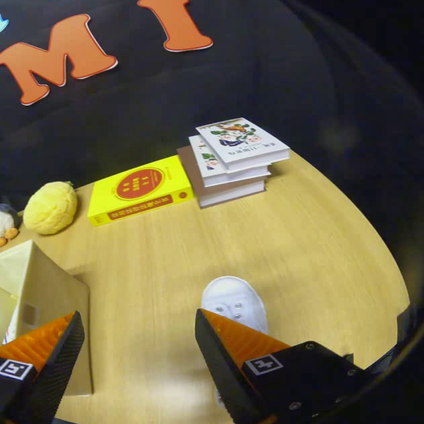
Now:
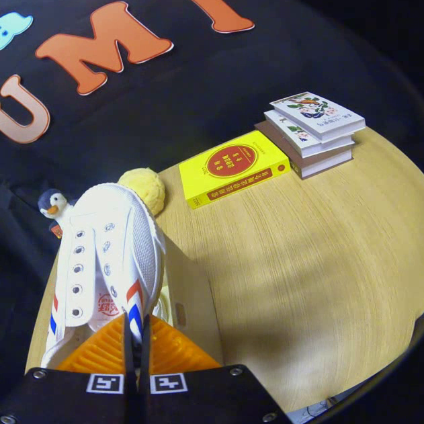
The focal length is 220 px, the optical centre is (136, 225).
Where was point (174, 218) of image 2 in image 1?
[78, 232]
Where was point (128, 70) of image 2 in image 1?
[70, 84]
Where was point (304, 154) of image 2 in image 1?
[206, 183]
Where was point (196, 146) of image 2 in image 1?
[122, 163]
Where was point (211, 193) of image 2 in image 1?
[111, 213]
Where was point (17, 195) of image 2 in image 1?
out of view
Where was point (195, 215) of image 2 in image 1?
[95, 232]
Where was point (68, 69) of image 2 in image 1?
[17, 78]
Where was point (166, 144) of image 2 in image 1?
[94, 158]
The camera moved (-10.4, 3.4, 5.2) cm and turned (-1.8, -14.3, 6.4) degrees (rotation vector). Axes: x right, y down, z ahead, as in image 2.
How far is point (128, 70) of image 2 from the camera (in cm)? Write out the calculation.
Same point in image 1: (70, 84)
Lens distortion: too large to triangulate
Depth by eye ≈ 52.9 cm
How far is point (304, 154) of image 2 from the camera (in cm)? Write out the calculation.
Same point in image 1: (206, 183)
Lens distortion: too large to triangulate
Depth by eye ≈ 34.1 cm
